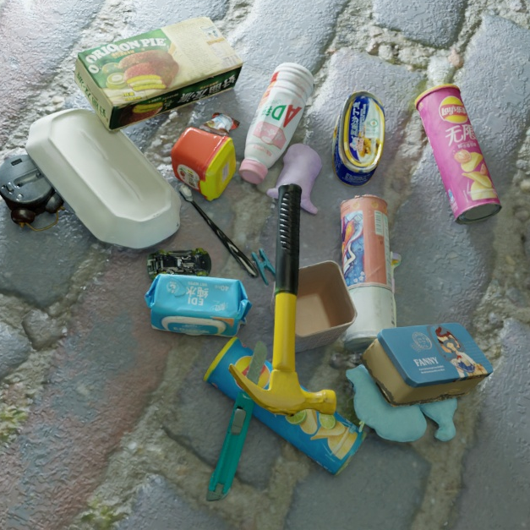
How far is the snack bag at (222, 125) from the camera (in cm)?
117.9
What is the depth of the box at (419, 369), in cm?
100.0
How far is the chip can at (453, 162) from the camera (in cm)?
118.1
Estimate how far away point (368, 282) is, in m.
1.055
